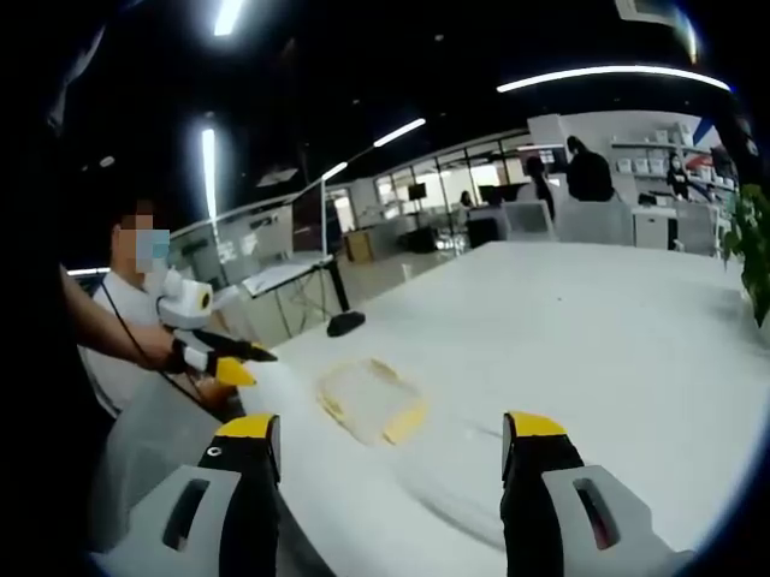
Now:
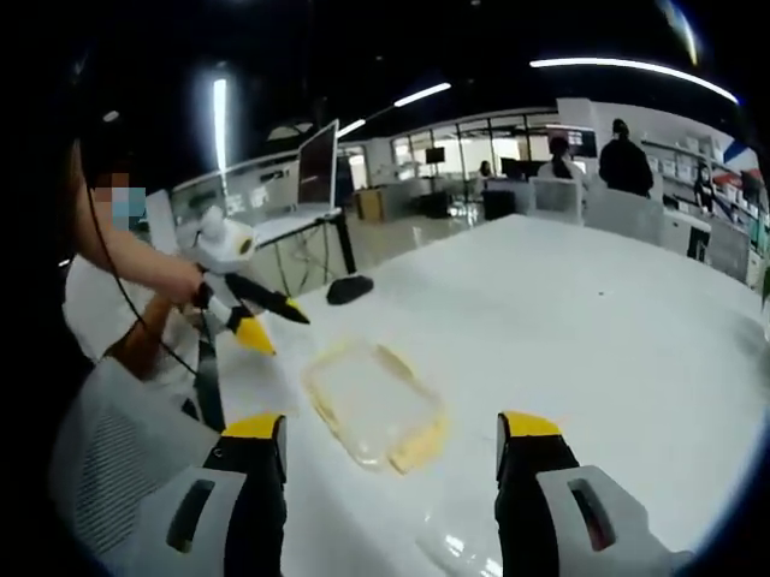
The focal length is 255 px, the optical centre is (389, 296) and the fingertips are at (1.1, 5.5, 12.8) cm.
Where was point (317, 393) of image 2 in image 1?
[325, 399]
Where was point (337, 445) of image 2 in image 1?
[344, 433]
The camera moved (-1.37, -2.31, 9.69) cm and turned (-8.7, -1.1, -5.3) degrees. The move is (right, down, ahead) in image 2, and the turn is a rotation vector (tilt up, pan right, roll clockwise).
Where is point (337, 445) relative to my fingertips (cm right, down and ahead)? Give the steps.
In image 1: (344, 433)
Lens distortion: noticeable, but triangulation still works here
With the camera's turn undone = (344, 433) rotated by (8.7, 1.1, 5.3) degrees = (342, 382)
Disparity in y = 382 - 445 = -63 px
Pixels from centre = 382 - 296 = 86 px
Depth = (focal length × move down - pixels from centre × move ahead) / disparity = (255 × (-2.31) - 86 × 9.69) / (-63) = (-589.05 - 833.34) / (-63) = -1422.39 / (-63) = 22.6 cm
Right of the camera ≈ -5.3 cm
Down from the camera ≈ 15.3 cm
From the fingertips = (right, down, depth) - fingertips = (-5.3, 15.3, 22.6) - (1.1, 5.5, 12.8) = (-6.4, 9.8, 9.8) cm
If I closed now, would that point be between the fingertips? no
